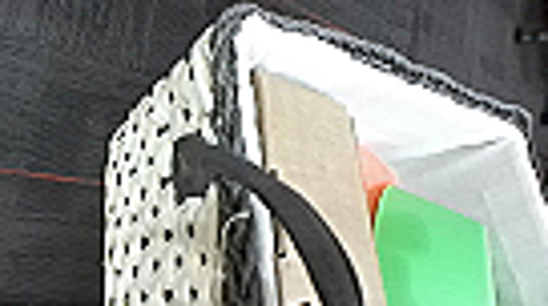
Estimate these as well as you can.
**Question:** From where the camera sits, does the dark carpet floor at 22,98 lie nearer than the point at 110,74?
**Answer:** yes

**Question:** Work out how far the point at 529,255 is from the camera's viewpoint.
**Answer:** It's 37.0 centimetres away.

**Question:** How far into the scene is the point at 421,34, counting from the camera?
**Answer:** 108.7 centimetres, roughly.

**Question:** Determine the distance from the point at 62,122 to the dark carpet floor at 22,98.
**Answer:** Straight line: 6.0 centimetres.

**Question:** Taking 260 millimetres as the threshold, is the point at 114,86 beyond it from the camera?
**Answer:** yes

